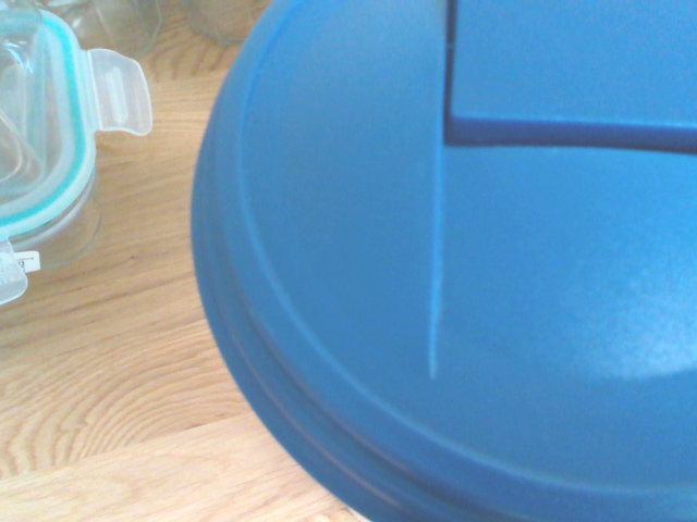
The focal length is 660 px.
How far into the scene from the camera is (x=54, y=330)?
319 mm

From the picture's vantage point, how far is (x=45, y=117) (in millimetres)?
289

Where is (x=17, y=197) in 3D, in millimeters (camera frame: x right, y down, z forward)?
(-137, -24, 275)

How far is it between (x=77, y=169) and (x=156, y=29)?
5.93 inches

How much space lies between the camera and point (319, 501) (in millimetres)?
288

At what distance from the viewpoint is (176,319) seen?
32.2 centimetres

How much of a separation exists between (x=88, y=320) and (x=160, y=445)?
2.84 inches

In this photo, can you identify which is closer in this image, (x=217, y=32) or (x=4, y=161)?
(x=4, y=161)

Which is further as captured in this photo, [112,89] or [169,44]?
[169,44]

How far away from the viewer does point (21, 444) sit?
0.297 metres

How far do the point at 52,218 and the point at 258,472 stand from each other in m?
0.140

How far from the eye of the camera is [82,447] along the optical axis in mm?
297

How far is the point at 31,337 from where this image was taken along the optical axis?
1.042 ft

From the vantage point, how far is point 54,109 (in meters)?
0.290

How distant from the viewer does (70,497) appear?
28.8 centimetres

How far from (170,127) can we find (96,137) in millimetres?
40

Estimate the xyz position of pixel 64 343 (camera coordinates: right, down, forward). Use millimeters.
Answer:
(-136, 42, 317)

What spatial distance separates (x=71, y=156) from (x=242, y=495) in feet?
0.534

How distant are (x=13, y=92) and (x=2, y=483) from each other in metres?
0.171

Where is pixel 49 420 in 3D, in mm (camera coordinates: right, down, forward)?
(-136, 75, 302)
